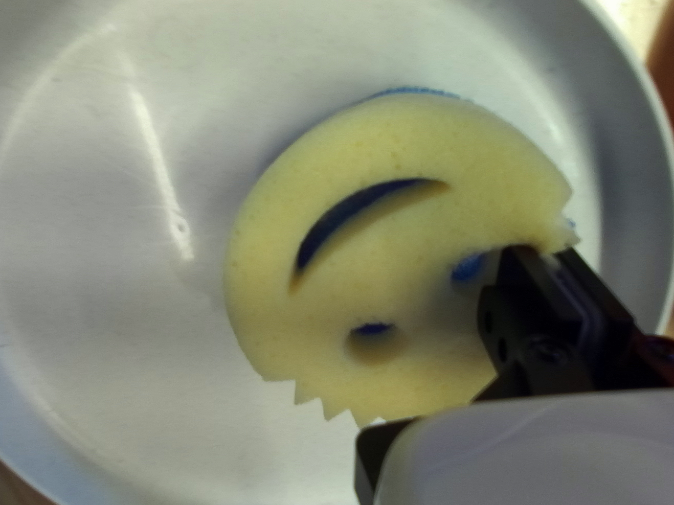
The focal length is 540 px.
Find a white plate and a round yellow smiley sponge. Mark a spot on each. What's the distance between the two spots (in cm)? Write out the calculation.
White plate: at (111, 110), depth ≈ 16.3 cm
Round yellow smiley sponge: at (353, 324), depth ≈ 16.0 cm
Offset in the image plane ≈ 9.7 cm
Depth offset = 16.3 - 16.0 = 0.3 cm
Straight-line distance = √(offset in the image plane² + depth offset²) = √(9.7² + 0.3²) = 9.7 cm
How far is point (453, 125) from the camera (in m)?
0.134
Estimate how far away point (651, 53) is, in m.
0.168
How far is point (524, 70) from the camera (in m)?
0.164
